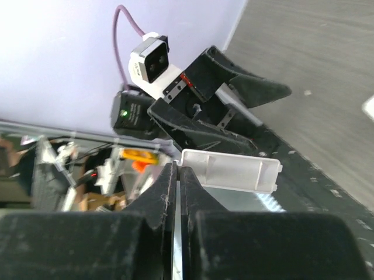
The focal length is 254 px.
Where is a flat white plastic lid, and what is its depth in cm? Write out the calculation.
Pixel: (229, 170)
Edge pixels: (182, 165), (276, 177)
Apparent size = √((276 - 182)² + (177 - 165)²) = 95 px
Real size ≈ 5.3 cm
Distance from the camera = focal length × real size / apparent size = 254 × 5.3 / 95 = 14.2 cm
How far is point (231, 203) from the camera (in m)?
0.604
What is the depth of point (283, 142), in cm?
50.3
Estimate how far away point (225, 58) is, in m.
0.336
